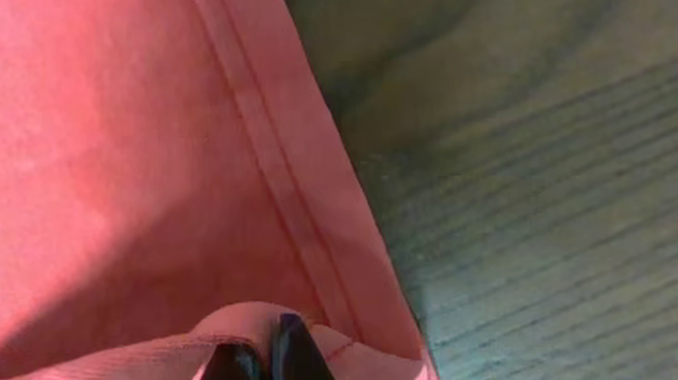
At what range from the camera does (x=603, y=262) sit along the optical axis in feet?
0.444

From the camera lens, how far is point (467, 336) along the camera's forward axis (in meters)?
0.137

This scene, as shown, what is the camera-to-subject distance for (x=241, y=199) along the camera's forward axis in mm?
131

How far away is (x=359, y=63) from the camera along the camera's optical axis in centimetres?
12.8

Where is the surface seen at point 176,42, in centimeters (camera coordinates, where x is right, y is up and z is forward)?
(-3.6, 3.3, 12.5)

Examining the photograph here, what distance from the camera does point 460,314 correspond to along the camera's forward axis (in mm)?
136

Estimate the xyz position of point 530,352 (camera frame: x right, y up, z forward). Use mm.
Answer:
(41, -36, 138)

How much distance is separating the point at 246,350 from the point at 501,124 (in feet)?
0.255

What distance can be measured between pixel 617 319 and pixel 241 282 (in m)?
0.083

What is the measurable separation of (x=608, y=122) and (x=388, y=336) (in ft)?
0.217

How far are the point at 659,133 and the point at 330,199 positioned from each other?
0.232 ft

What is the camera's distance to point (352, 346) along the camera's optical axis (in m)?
0.133

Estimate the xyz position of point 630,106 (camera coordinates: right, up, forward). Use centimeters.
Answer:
(6.1, 1.8, 13.1)

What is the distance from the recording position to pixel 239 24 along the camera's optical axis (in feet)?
0.408

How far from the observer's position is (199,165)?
13.0 cm

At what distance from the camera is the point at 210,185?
13.1cm

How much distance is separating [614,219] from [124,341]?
0.114 m
